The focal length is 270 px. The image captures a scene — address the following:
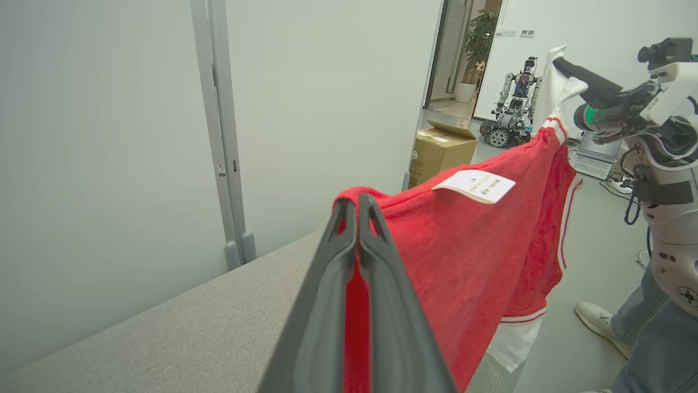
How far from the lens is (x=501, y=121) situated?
9.042 feet

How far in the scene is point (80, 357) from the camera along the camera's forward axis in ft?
1.179

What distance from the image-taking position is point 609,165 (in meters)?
2.151

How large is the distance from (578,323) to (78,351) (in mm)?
1379

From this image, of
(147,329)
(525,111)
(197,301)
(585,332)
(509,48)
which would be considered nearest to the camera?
(147,329)

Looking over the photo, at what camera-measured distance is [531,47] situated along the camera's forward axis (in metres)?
2.976

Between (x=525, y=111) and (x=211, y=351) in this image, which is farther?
(x=525, y=111)

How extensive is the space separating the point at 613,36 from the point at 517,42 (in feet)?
2.899

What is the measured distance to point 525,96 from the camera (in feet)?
8.707

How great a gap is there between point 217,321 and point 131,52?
1.454ft

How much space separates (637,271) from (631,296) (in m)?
0.673

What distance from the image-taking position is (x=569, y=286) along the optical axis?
1.092 meters

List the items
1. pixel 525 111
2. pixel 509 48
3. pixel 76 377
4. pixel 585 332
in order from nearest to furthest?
pixel 76 377, pixel 585 332, pixel 525 111, pixel 509 48

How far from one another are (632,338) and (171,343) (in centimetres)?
124.7

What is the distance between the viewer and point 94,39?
0.350 meters

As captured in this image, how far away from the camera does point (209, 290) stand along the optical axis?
0.496 metres

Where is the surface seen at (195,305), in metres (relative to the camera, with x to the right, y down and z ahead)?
(-0.268, 0.210, 0.464)

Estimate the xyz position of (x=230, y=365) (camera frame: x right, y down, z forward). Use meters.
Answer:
(-0.169, 0.261, 0.381)

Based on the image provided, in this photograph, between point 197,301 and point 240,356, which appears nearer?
point 240,356

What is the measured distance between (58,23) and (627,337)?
1.517m

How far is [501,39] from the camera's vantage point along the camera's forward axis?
3136 mm

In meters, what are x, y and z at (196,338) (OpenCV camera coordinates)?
(-0.237, 0.238, 0.411)

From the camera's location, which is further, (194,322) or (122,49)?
(194,322)
